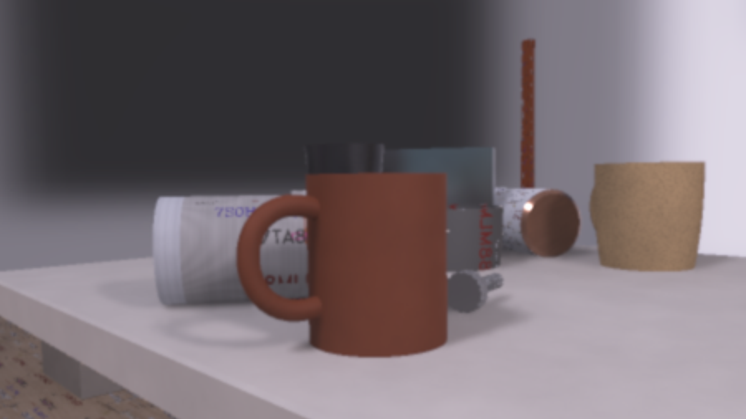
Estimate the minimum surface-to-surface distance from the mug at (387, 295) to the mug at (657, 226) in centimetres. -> 26
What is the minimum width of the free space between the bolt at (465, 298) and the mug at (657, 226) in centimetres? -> 17
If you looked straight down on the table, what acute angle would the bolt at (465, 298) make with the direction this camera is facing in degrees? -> 33
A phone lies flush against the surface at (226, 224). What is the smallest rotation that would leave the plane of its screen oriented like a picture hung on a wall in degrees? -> 32
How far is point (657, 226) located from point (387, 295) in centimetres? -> 32
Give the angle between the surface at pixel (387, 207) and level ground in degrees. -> 90
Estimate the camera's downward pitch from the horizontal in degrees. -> 3
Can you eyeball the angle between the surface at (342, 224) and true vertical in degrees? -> 0
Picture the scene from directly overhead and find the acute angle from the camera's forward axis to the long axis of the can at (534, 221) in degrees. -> 16
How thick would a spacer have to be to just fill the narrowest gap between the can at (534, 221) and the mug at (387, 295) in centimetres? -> 29
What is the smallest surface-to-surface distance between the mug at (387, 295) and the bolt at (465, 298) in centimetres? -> 4
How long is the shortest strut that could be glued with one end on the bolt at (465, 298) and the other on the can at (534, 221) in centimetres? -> 20
